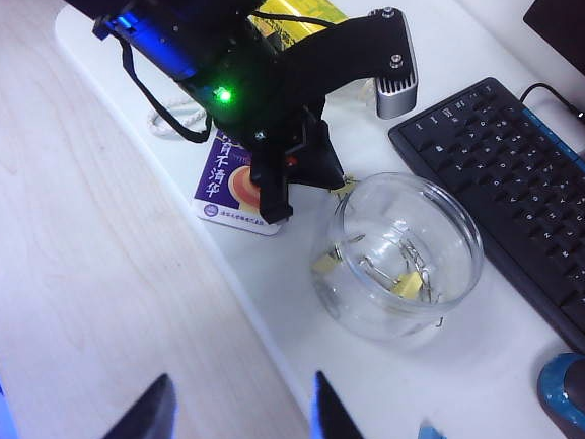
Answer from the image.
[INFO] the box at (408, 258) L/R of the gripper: Right.
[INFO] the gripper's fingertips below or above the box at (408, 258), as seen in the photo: Below.
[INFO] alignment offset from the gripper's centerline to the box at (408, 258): 97 mm right; 148 mm down.
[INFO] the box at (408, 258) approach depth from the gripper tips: 226 mm.
